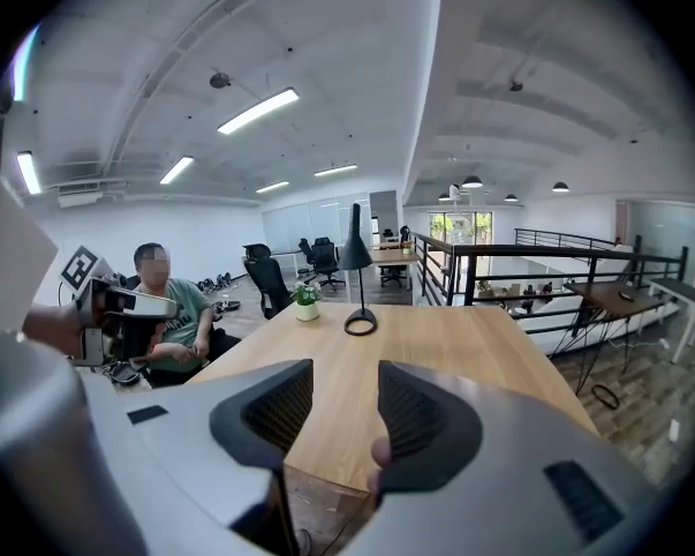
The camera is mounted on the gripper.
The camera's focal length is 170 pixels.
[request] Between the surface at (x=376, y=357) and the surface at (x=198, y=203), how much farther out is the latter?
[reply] 351 cm.
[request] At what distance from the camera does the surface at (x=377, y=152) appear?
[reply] The surface at (x=377, y=152) sits about 438 cm away.
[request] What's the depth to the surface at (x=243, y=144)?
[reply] The camera is 316 cm from the surface at (x=243, y=144).
